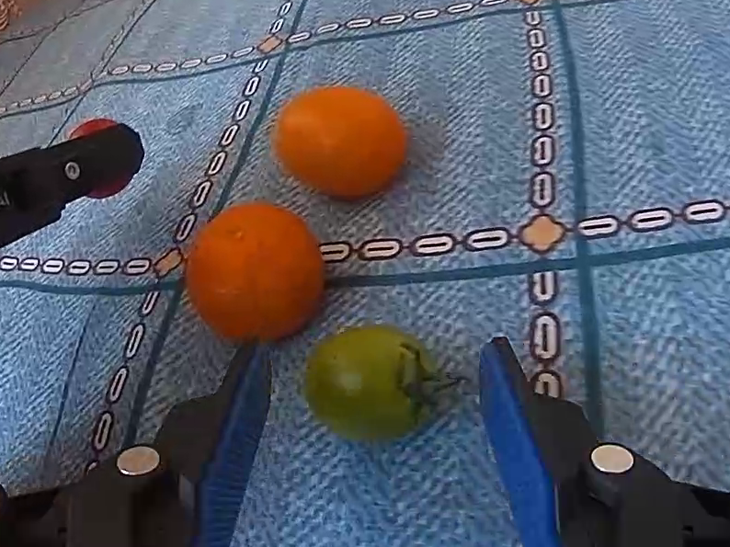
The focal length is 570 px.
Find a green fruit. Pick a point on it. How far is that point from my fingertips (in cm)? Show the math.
Where the fingertips would meet: at (373, 369), depth ≈ 12.9 cm
Green fruit: at (373, 382), depth ≈ 11.3 cm
Ahead = object depth − fingertip depth = 11.3 − 12.9 = -1.6 cm
Right of the fingertips ≈ 0.0 cm
Down from the fingertips ≈ -0.1 cm
Straight-line distance = √(ahead² + right² + down²) = √((-1.6)² + 0.0² + (-0.1)²) = 1.6 cm
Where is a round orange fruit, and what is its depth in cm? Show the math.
Location: (256, 270)
Opposite edges: (186, 271), (323, 271)
Span in the image = 323 − 186 = 137 px
Actual span ≈ 3.7 cm
Depth = focal length × actual span / span in the image = 570 × 3.7 / 137 = 15.4 cm
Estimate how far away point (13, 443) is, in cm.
15.6
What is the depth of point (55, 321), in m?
0.189
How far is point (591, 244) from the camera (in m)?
0.145
